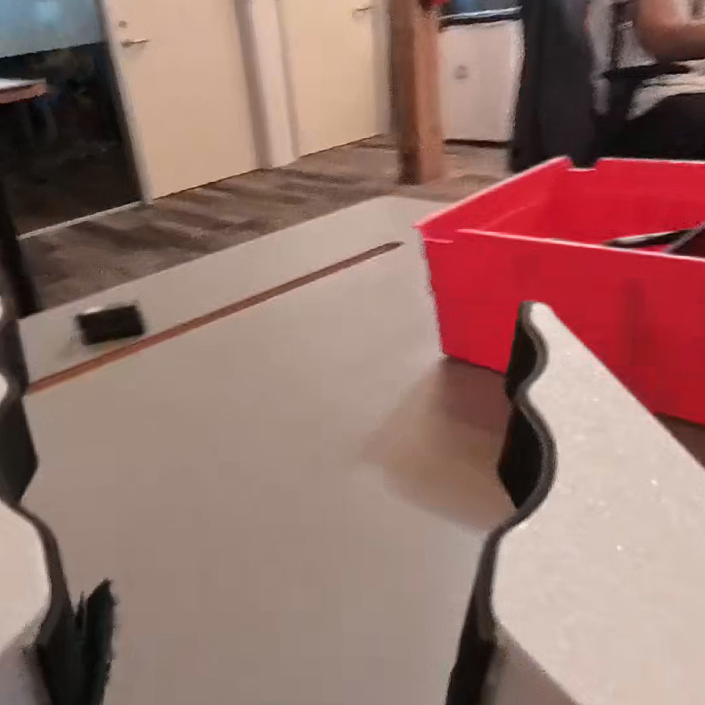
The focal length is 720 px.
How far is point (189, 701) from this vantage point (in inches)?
11.05

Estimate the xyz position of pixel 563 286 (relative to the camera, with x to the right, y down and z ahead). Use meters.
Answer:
(0.121, -0.040, 0.445)

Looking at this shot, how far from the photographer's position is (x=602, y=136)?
2225 mm

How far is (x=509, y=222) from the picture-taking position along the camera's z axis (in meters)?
0.583

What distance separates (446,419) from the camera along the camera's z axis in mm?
463

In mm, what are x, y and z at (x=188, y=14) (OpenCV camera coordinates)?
(-1009, -2030, 4239)

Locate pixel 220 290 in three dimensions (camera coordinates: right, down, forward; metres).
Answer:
(-0.139, -0.065, 0.718)

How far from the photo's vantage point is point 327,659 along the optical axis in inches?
11.73

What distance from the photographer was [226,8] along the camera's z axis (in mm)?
4415

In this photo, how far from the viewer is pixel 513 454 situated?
4.24 inches

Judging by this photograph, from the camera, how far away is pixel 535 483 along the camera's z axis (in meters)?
0.098

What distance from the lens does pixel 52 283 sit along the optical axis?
3071 millimetres
